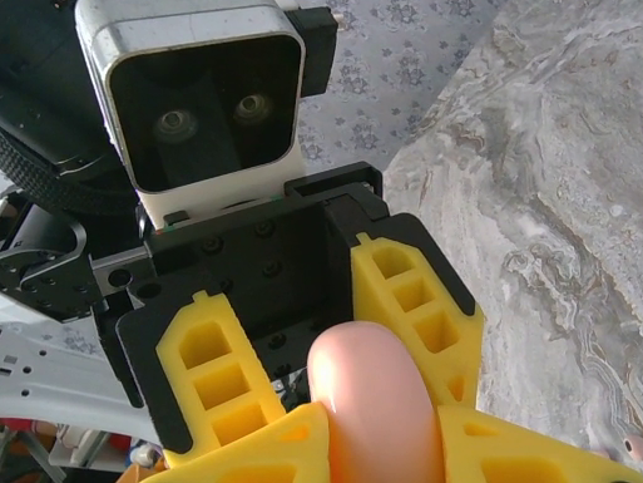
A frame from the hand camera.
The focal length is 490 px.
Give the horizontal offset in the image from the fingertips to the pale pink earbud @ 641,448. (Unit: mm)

Right 158 millimetres

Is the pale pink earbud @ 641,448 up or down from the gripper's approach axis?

Down

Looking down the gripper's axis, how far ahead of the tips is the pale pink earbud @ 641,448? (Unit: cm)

14.7 centimetres

